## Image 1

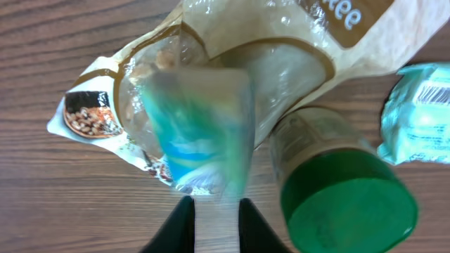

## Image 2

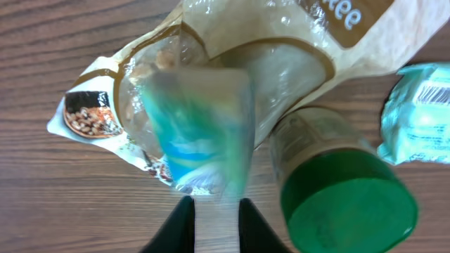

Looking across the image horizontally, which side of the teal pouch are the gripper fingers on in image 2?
Left.
